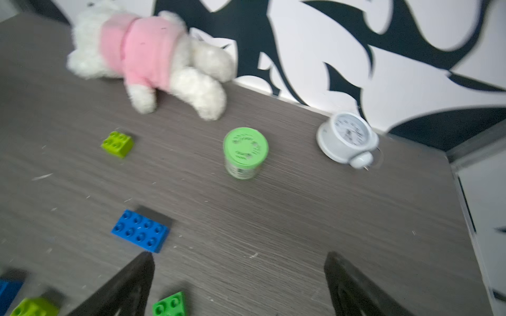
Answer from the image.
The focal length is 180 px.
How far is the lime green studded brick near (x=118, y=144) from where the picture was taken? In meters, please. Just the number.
0.290
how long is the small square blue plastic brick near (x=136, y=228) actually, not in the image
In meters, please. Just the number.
0.066
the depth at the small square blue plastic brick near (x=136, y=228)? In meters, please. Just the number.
0.233
